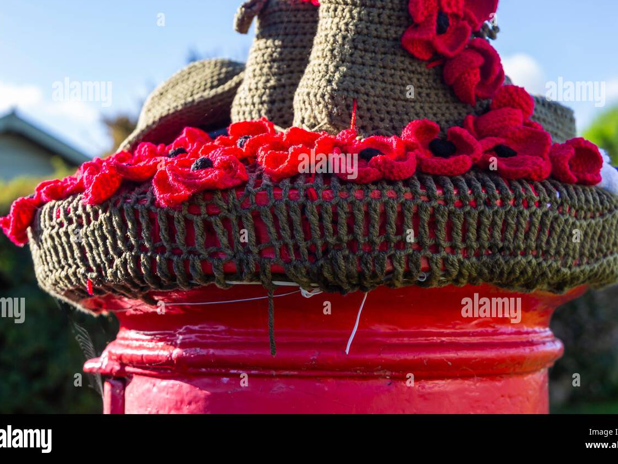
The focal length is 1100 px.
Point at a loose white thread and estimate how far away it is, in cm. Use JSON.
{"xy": [356, 324], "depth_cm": 97.8}
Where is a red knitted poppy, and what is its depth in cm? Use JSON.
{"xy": [195, 178], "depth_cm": 94.2}
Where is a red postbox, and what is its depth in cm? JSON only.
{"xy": [315, 353], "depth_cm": 98.6}
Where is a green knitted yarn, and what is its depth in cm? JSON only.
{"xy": [340, 236], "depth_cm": 92.4}
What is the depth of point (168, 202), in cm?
93.4
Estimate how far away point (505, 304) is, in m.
1.041
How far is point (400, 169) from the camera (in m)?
0.929
